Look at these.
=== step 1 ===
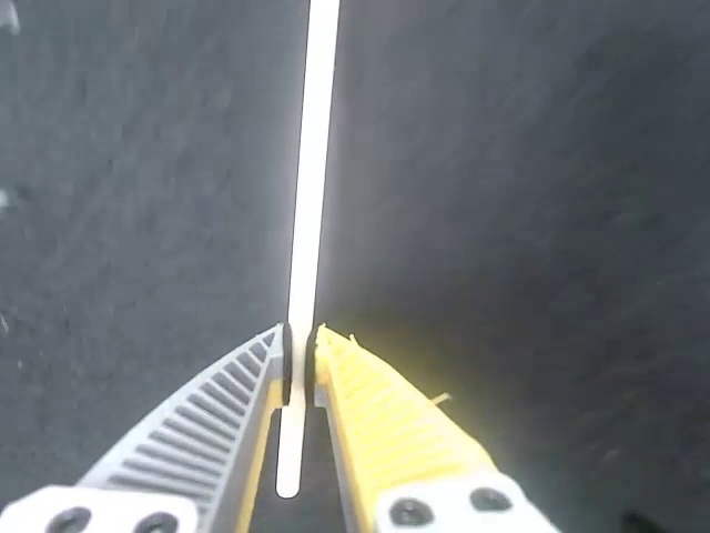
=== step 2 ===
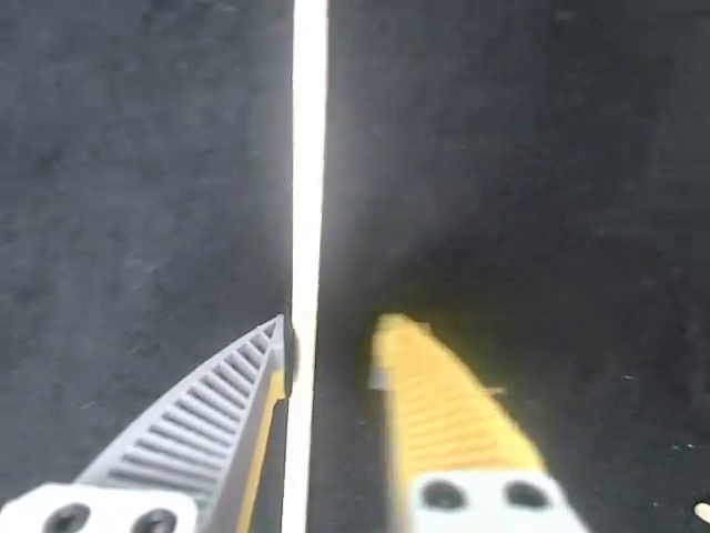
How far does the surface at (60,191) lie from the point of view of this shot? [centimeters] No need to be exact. 12
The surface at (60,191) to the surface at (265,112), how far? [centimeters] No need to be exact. 5
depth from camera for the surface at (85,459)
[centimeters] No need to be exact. 15
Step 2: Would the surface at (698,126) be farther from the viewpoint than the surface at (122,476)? yes
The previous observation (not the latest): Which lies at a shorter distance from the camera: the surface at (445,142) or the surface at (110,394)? surface at (445,142)
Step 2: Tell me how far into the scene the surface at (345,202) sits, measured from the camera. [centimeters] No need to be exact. 12
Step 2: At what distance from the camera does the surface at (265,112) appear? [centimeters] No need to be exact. 11
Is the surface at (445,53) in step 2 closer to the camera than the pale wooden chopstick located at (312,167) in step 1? yes
